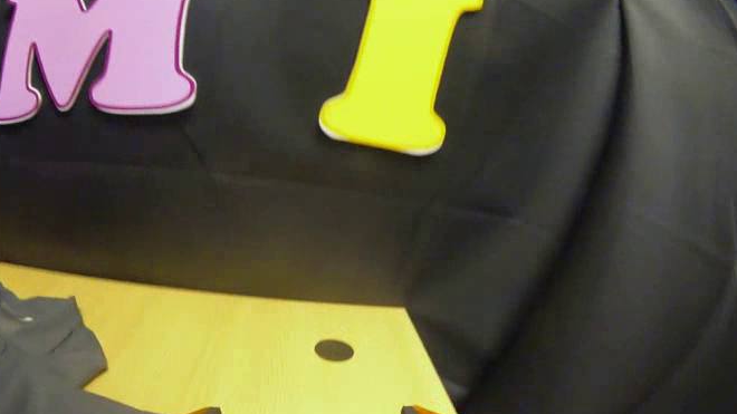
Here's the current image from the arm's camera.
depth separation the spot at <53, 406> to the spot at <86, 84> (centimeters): 14.7
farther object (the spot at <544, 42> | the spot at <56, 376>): spot at <544, 42>
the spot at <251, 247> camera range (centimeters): 49.3
